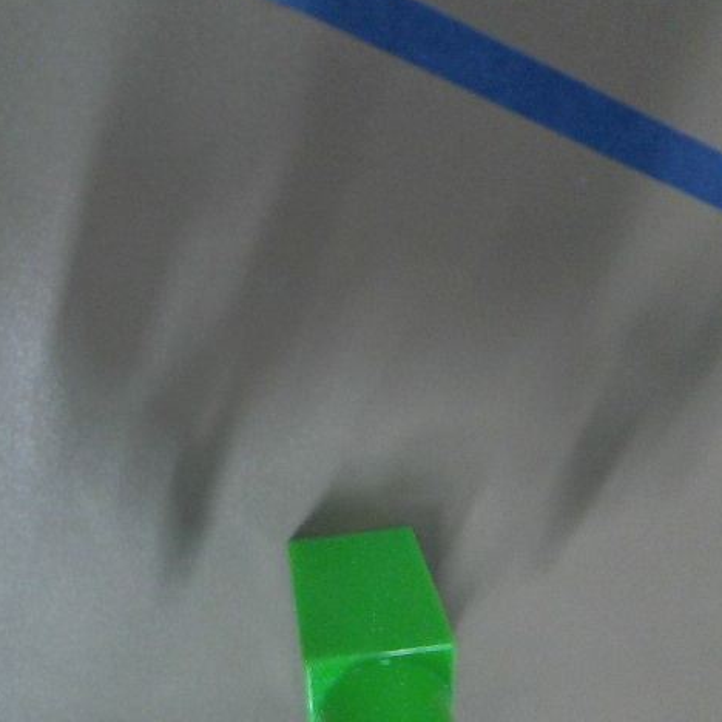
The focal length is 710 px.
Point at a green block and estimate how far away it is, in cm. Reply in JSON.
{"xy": [377, 641], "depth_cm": 14.6}
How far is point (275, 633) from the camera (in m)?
0.189
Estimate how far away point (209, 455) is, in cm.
16.6
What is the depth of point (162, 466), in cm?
16.5
